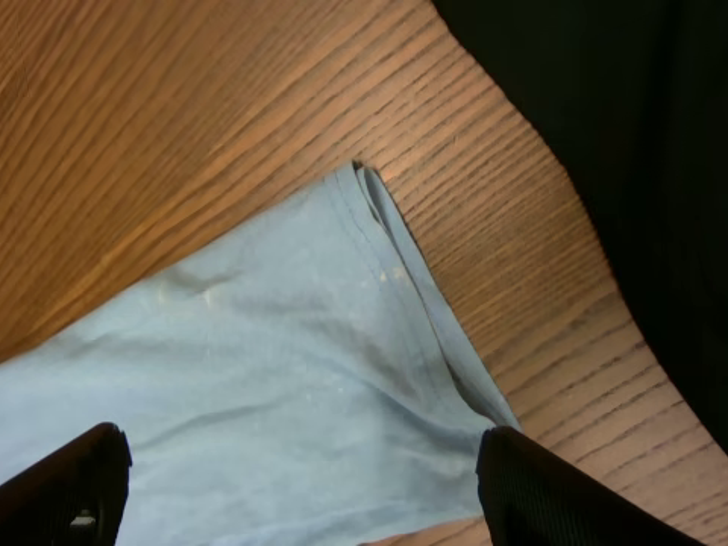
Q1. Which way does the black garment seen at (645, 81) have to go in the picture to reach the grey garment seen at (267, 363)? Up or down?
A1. down

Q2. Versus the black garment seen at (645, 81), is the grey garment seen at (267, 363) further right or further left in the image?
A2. left

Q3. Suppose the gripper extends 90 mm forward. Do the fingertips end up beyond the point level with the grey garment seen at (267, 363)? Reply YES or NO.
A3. NO

